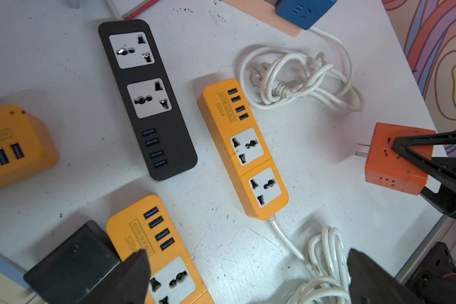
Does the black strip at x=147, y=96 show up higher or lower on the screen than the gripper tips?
Higher.
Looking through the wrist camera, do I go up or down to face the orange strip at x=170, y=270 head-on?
Down.
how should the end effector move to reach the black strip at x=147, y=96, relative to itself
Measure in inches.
4.0in to the left, 1.1in up, 6.1in forward.
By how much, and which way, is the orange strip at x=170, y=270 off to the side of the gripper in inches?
2.7in to the left.
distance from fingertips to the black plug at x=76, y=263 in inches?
6.6in.
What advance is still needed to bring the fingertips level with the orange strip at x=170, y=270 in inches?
2.5in.
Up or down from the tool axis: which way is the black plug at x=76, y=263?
Down.
